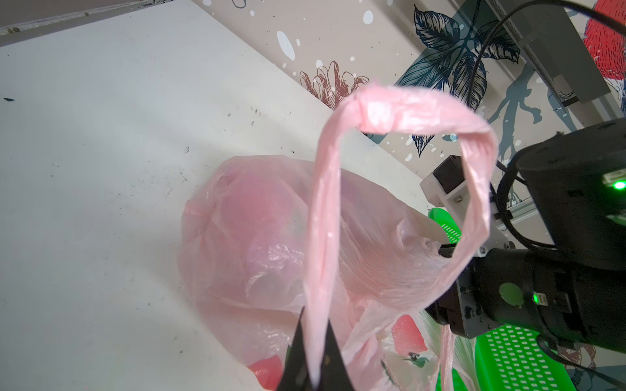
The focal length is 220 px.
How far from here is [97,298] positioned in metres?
0.167

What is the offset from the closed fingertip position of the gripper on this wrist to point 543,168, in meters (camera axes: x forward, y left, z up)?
(0.026, -0.128, 0.062)

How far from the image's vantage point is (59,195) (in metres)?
0.186

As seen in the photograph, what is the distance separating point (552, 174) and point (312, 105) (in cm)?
50.4

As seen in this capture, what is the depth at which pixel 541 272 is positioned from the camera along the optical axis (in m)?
0.151

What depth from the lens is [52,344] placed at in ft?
0.475

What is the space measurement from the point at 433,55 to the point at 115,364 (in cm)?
71.9

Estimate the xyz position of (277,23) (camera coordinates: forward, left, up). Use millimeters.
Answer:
(517, 80, 370)

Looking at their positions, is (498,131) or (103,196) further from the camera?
(498,131)

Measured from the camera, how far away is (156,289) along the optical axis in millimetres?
191

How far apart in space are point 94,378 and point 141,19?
46.2cm

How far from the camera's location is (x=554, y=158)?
0.125 metres

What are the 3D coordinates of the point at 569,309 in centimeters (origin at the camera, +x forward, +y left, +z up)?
(13.7, -16.1, -6.9)

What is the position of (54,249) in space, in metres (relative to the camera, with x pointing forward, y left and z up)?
(0.168, 0.197, -0.042)

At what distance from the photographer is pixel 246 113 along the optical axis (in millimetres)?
393

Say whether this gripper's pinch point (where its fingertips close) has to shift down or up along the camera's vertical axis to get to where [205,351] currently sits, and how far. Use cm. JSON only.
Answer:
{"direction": "down", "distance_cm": 7.7}

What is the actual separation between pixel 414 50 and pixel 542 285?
548 mm

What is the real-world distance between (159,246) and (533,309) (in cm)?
30.5

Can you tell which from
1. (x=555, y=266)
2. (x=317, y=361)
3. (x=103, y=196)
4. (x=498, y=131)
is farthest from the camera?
(x=498, y=131)

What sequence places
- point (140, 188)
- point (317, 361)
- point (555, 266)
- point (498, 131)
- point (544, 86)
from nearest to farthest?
point (317, 361)
point (555, 266)
point (140, 188)
point (544, 86)
point (498, 131)

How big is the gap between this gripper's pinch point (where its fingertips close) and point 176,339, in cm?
15.4

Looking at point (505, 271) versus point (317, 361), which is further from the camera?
point (505, 271)

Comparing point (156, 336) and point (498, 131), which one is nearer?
point (156, 336)

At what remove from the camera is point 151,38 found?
1.161 ft

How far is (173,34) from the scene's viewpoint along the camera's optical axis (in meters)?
0.392

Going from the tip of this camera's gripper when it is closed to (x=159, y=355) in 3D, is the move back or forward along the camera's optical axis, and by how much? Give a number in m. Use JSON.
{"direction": "forward", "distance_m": 0.075}

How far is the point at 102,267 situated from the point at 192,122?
0.659 feet
